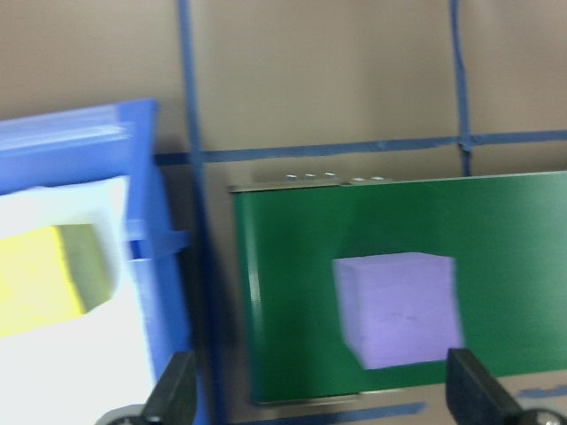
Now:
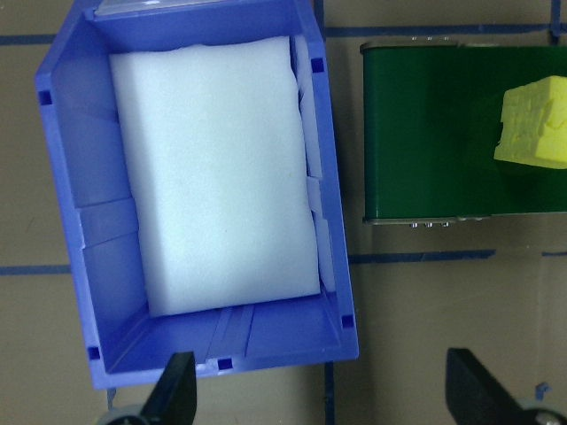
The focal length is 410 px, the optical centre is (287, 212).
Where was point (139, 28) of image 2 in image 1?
out of view
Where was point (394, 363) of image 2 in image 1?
out of view
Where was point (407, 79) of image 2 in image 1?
[284, 227]
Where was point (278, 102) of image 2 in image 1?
hidden
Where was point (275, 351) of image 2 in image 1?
out of view
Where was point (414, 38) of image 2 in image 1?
[305, 160]
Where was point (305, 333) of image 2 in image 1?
out of view
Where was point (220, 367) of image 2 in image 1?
out of view
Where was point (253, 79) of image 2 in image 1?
[105, 226]
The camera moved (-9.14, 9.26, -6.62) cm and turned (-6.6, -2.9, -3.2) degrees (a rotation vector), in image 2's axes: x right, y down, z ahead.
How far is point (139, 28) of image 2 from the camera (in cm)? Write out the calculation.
Same point in image 1: out of view, so can't triangulate
Depth ≈ 36.0 cm
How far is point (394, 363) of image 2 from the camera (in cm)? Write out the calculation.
Same point in image 1: out of view, so can't triangulate
Depth ≈ 45.5 cm
